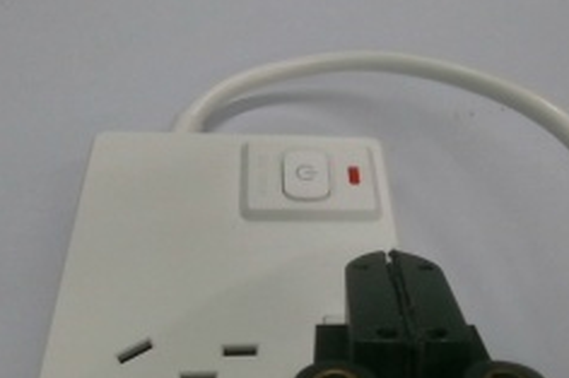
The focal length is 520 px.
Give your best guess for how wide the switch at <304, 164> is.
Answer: Approximately 0.013m.
